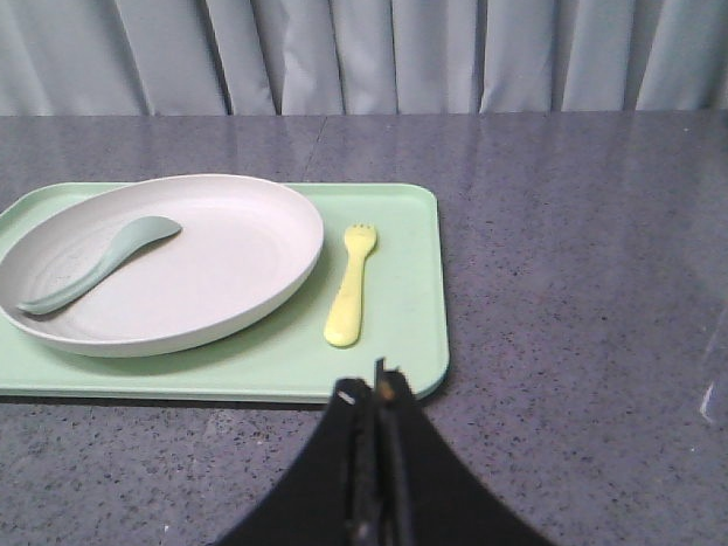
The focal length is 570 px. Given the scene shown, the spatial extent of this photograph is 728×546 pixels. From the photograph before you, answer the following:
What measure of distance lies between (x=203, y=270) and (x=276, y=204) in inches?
3.51

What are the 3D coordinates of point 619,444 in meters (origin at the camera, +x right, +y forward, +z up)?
(0.129, 0.295, -0.086)

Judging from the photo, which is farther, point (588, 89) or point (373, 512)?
point (588, 89)

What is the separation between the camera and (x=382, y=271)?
0.427 m

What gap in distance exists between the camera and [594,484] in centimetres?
27.7

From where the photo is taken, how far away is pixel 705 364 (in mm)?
341

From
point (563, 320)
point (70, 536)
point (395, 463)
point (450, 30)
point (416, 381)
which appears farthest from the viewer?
point (450, 30)

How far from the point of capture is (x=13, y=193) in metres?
0.562

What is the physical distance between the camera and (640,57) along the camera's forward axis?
2.243 feet

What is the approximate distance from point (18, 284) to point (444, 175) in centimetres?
37.6

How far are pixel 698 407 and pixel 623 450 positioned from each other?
0.186ft

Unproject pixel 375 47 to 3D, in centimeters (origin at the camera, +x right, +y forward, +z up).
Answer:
(1.4, 69.5, 27.3)

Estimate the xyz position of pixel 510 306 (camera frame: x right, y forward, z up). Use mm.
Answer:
(99, 391, -23)

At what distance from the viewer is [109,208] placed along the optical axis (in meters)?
0.481

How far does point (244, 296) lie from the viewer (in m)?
0.406

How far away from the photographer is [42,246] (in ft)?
1.438

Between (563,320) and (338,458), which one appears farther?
(563,320)

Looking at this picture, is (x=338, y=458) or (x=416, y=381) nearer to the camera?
(x=338, y=458)

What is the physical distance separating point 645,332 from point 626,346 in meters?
0.020

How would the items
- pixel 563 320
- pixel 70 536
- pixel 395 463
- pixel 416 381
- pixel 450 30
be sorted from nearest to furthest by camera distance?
pixel 395 463 → pixel 70 536 → pixel 416 381 → pixel 563 320 → pixel 450 30

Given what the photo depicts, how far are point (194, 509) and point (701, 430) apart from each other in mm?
256

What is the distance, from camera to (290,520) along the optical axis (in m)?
0.068

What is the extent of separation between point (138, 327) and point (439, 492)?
13.58 inches
